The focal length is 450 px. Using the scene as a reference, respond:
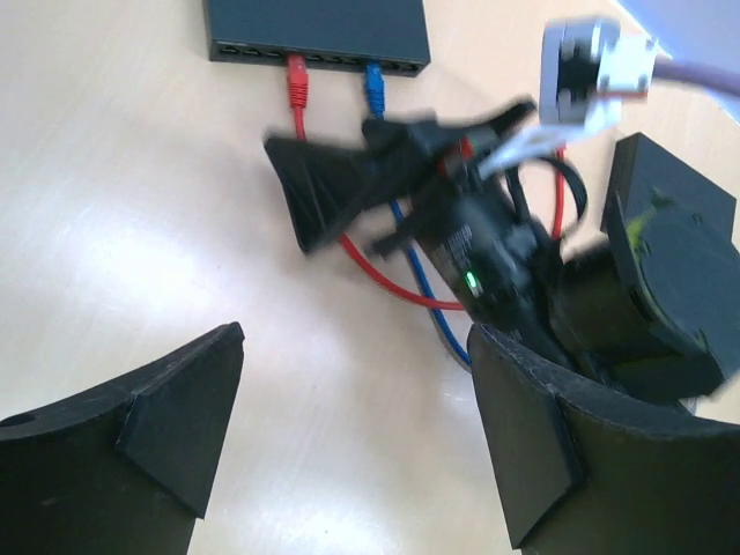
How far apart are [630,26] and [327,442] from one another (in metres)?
0.516

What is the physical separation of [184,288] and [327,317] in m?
0.094

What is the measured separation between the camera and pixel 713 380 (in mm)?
166

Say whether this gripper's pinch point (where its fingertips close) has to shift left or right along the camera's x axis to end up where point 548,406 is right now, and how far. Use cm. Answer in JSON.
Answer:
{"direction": "right", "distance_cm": 4.0}

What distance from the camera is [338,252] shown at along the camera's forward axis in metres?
0.320

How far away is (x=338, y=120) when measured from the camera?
1.078ft

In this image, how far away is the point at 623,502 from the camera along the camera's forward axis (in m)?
0.062

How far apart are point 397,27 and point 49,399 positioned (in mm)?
331

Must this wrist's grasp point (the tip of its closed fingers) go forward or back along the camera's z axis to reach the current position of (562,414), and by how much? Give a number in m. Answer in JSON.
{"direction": "back", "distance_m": 0.069}

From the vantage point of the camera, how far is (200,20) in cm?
29.5

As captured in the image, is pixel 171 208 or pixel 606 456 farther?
pixel 171 208

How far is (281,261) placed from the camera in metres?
0.303

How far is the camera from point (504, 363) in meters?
0.114

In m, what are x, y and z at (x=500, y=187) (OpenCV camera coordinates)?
(0.067, -0.051, 0.237)

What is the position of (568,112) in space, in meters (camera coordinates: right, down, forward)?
(0.083, -0.073, 0.192)

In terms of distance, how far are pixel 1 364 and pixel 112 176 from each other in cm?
11.9

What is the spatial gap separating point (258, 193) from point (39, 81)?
0.135 meters

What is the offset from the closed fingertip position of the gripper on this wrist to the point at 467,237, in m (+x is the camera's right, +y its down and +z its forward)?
(0.054, -0.040, 0.080)

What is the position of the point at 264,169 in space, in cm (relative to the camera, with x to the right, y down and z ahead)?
(-7.3, -7.7, 30.4)

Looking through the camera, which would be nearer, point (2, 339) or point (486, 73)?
point (2, 339)

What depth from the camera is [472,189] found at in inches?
8.68

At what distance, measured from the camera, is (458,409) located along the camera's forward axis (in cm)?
34.7

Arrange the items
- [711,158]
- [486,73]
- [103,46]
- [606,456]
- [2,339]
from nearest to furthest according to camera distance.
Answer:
[606,456] < [2,339] < [103,46] < [486,73] < [711,158]

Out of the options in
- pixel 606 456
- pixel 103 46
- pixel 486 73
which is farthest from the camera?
pixel 486 73

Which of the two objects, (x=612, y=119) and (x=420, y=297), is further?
(x=420, y=297)

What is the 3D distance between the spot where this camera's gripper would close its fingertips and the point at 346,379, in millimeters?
172

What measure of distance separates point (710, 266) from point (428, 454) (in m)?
0.226
